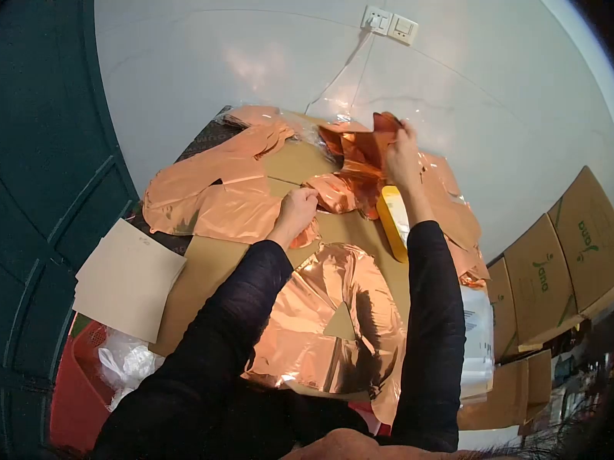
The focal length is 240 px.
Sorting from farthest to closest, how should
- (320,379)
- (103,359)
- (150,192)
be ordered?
(103,359), (150,192), (320,379)

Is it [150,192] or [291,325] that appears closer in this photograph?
[291,325]

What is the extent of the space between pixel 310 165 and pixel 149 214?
42.0 centimetres

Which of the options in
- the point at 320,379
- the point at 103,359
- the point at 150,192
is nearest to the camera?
the point at 320,379

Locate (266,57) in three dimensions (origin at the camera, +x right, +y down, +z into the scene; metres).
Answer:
(-0.125, -0.590, 0.634)

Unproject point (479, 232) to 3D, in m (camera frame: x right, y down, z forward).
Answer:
(0.592, 0.010, 0.647)

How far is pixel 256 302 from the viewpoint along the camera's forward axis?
1.068 feet

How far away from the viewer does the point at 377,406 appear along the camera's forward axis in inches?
12.43

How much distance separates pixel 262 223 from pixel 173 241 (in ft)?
0.610

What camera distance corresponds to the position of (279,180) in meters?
0.562

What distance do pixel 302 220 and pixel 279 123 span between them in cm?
40.9

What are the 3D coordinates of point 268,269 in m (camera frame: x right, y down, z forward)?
(-0.060, 0.062, 0.363)

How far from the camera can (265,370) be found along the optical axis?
0.316m

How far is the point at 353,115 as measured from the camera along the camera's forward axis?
80.0cm

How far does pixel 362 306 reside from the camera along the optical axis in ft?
1.377

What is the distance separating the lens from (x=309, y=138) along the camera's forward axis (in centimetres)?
67.7

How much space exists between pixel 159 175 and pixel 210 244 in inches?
11.00

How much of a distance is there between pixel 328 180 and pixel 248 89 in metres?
0.512

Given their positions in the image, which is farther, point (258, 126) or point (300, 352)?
point (258, 126)

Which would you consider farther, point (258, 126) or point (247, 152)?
point (258, 126)

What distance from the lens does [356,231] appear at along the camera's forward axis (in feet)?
1.714

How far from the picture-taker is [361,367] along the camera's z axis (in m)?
0.356

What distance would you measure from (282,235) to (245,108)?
59.0cm
